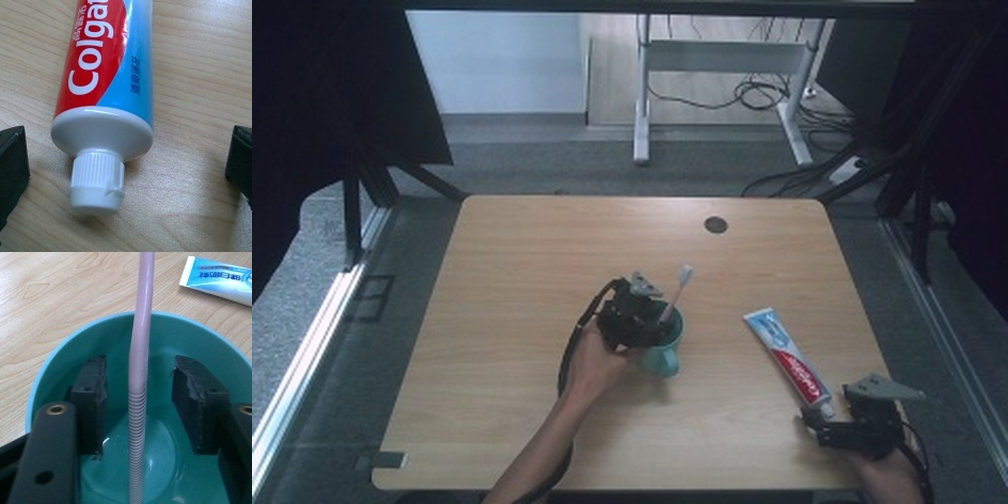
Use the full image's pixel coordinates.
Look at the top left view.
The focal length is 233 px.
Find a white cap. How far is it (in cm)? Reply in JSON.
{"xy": [97, 181], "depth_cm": 7.2}
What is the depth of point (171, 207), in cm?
9.5
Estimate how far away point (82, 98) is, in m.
0.076
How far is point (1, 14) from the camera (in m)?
0.151
